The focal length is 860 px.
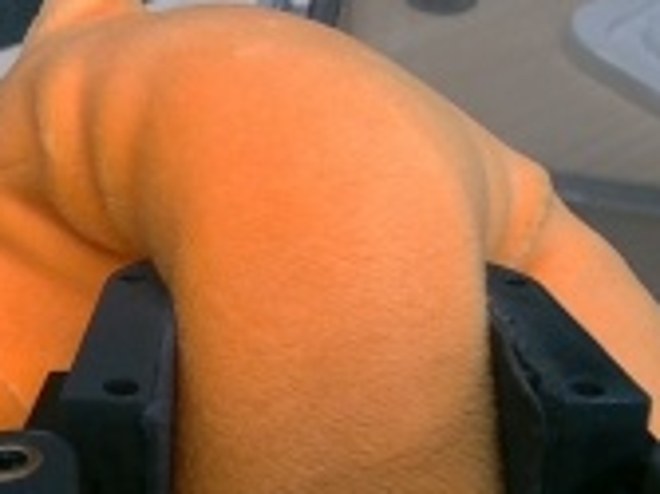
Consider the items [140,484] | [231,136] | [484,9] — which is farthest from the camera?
[484,9]

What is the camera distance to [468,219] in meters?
0.096

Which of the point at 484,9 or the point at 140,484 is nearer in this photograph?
the point at 140,484

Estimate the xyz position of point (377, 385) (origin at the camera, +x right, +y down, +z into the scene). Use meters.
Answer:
(0.004, 0.014, 0.084)

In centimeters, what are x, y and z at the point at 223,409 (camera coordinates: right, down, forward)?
(-1.1, 1.6, 8.3)

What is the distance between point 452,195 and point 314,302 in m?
0.020

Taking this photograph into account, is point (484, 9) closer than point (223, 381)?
No

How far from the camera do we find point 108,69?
0.109 metres

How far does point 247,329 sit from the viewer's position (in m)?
0.085

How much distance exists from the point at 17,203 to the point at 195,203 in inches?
1.34

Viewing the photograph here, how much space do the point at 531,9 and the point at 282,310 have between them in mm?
316

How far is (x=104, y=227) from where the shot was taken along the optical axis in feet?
0.348

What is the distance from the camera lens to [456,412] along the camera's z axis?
0.280 feet

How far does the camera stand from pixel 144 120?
101 mm

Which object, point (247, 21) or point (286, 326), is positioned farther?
point (247, 21)

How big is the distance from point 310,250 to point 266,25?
0.037 meters

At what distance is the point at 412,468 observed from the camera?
8.3 cm

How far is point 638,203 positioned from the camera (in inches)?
9.78

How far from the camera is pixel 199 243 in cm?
9.0

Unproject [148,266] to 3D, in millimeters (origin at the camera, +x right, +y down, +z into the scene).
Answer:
(-21, 2, 98)

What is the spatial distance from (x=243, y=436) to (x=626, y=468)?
3.5 centimetres

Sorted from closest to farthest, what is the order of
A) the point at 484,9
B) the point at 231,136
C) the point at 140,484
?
the point at 140,484
the point at 231,136
the point at 484,9

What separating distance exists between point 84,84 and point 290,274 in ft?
0.142
